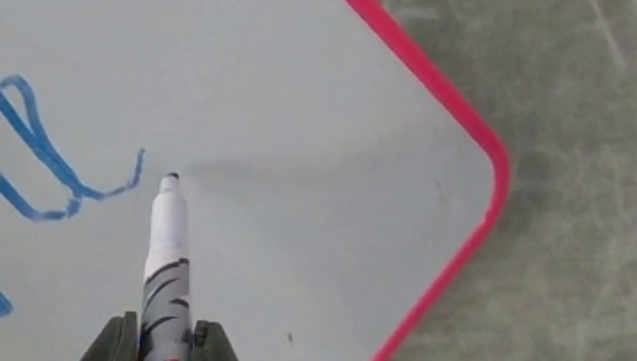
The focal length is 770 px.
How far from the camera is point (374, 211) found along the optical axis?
241 mm

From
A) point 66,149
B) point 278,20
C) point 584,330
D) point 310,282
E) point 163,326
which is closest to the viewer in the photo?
point 163,326

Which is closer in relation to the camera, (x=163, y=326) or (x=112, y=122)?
(x=163, y=326)

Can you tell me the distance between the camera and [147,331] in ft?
0.43

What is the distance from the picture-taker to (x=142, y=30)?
0.567 feet

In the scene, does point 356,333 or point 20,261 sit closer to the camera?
point 20,261

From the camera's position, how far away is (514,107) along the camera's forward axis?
317mm

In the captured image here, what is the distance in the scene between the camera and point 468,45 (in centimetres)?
32.6

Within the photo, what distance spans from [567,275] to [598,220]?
0.02 meters

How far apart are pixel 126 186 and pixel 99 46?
0.04 meters

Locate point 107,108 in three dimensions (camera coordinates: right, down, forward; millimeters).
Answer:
(-49, -17, 175)

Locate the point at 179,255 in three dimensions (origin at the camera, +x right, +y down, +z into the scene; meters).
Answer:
(-0.029, 0.016, 0.156)

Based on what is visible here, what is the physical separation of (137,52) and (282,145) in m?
0.05

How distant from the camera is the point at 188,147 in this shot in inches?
7.57

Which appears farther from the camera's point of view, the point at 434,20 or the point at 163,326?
the point at 434,20

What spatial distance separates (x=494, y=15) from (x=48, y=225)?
215 mm

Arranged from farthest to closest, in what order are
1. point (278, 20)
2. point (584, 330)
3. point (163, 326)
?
point (584, 330) > point (278, 20) > point (163, 326)

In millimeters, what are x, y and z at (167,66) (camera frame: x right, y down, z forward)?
(-36, -27, 180)

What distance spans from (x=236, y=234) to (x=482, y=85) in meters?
0.15

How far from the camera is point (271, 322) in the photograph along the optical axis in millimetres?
234

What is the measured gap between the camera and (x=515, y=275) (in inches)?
11.89

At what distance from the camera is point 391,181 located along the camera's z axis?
0.789ft
